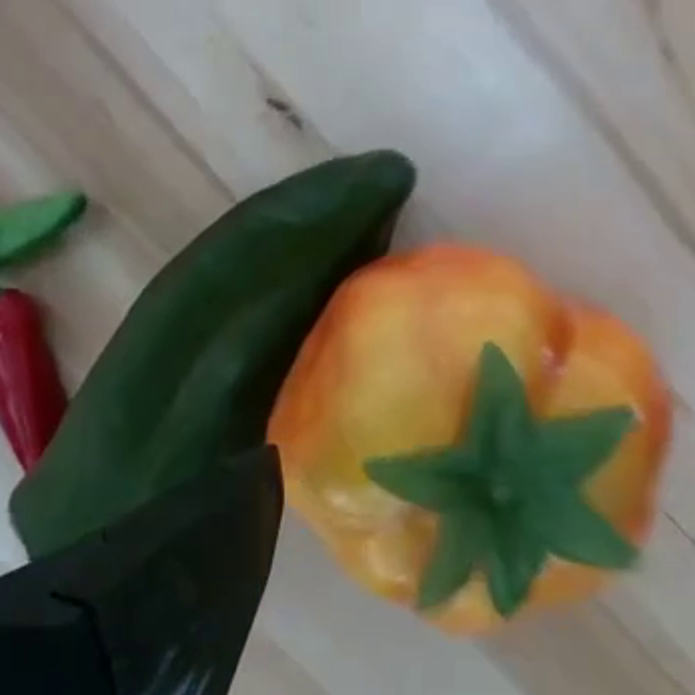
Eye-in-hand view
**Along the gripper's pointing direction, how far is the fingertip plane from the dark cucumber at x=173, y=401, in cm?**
Approx. 3.7 centimetres

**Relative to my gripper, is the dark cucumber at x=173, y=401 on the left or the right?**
Left

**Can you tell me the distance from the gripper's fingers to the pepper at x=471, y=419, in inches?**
Approx. 0.4 inches

